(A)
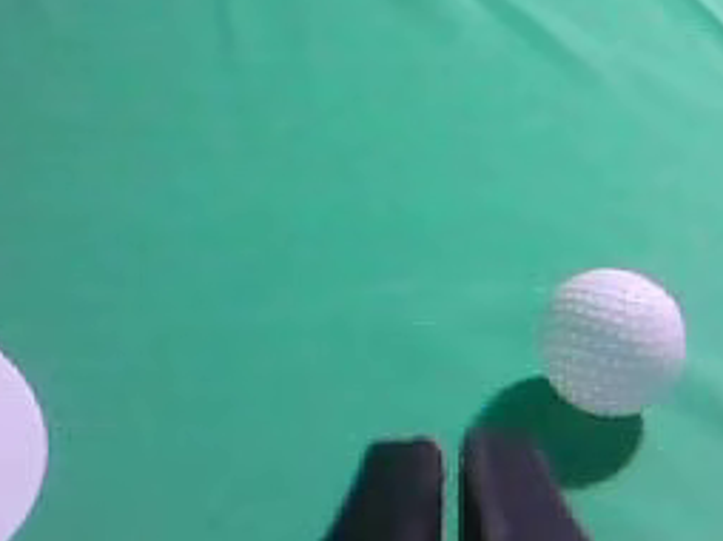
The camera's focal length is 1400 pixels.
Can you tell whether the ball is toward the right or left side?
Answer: right
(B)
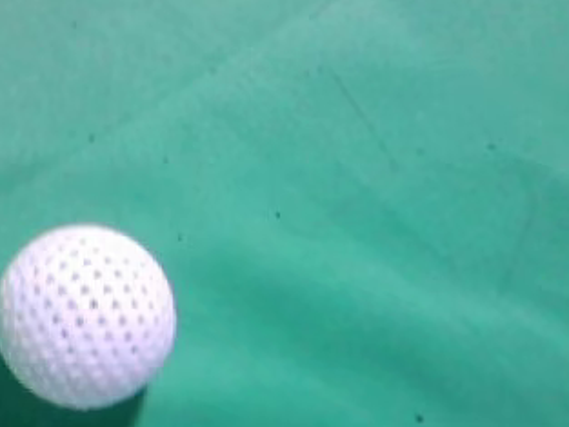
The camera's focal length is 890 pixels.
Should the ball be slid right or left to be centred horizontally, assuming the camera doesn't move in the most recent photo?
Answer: right
